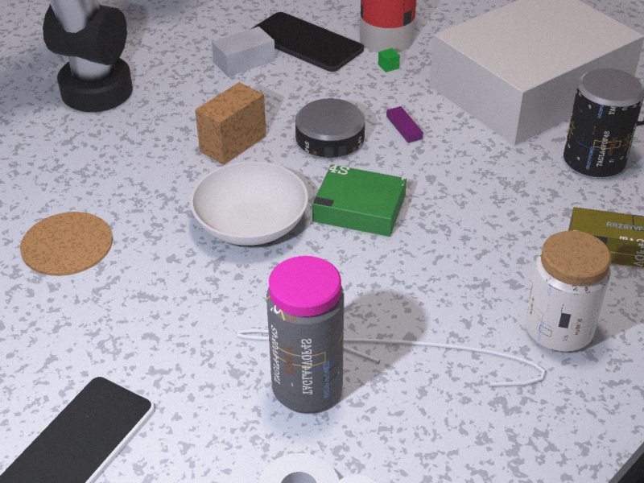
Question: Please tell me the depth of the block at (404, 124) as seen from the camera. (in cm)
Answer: 121.4

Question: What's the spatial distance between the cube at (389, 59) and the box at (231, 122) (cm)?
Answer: 27.4

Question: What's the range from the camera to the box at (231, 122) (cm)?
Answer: 115.0

